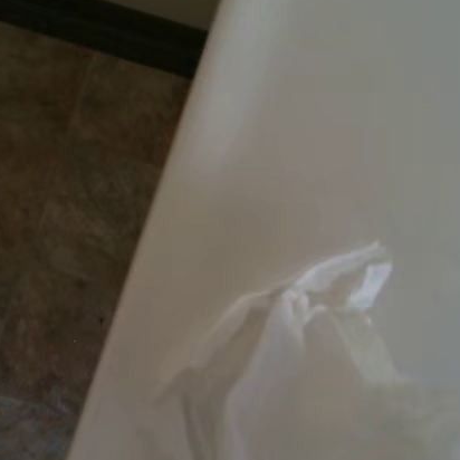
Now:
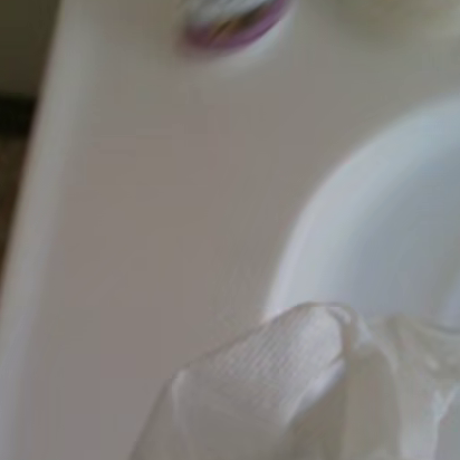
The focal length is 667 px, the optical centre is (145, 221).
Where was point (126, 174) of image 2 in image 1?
out of view
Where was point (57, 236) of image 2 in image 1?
out of view
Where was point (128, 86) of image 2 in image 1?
out of view
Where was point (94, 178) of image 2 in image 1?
out of view
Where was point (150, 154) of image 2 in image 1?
out of view
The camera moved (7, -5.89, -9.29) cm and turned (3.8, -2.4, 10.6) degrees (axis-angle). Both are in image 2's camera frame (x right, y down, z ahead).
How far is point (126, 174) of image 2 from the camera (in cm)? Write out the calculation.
In image 1: out of view, so can't triangulate
Depth by eye ≈ 27.1 cm
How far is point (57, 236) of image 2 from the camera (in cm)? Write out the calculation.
In image 1: out of view, so can't triangulate
Depth by eye ≈ 27.0 cm
